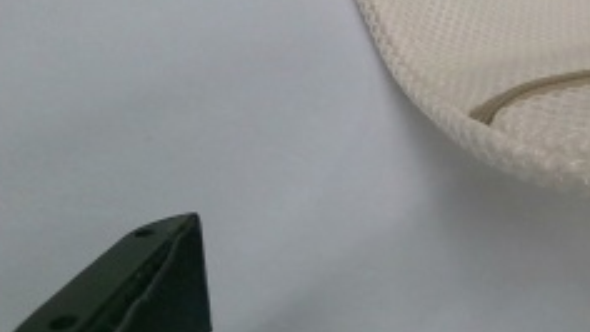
How far into the scene is the spot at pixel (241, 33), counting from the camera? Answer in a sentence.
I'd estimate 200 mm.
Could you figure out which of the spot at pixel (443, 300) and the spot at pixel (433, 131) is farther away? Tell me briefly.
Looks like the spot at pixel (433, 131).
Need to know if the spot at pixel (168, 303) is further from the camera than the spot at pixel (451, 185). (Y/N)
N
Taking the spot at pixel (308, 295) as the closer one, how much farther is the spot at pixel (313, 31)? Tell me briefly.
Looks like 56 mm.
Estimate the distance that separates the spot at pixel (241, 33) and the spot at pixel (308, 295). Answer in a sentence.
The distance is about 99 mm.
